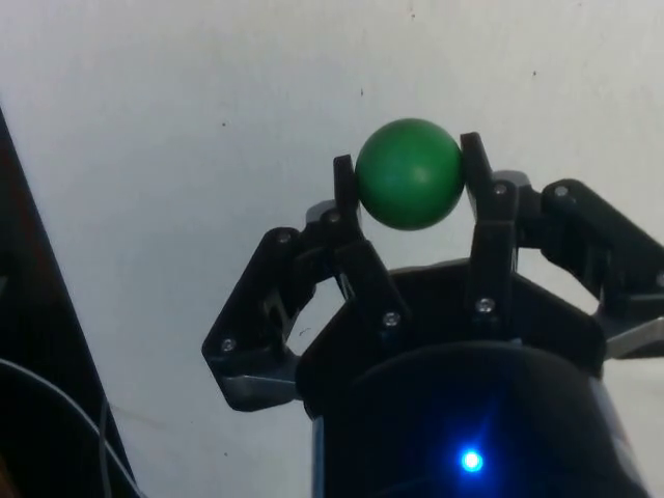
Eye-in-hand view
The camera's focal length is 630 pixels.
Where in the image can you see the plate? can't see any plate
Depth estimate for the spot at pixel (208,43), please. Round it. 48 centimeters
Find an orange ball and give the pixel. can't see any orange ball
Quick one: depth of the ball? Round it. 20 centimeters
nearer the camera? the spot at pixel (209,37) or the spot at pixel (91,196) the spot at pixel (209,37)
